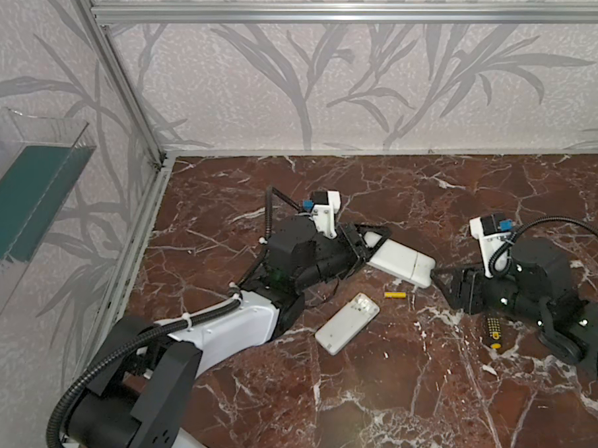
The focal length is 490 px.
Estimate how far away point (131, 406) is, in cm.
45.9
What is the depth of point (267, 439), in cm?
81.7
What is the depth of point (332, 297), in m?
0.78
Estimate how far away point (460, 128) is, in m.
1.24
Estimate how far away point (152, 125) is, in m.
1.21
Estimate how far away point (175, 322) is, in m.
0.50
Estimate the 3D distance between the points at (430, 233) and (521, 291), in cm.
45.8
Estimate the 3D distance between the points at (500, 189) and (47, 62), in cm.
97.6
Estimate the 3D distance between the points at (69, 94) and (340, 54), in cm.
54.7
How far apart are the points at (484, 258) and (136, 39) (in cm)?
84.7
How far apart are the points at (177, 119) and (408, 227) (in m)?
0.63
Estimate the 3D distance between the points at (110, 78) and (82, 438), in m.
0.83
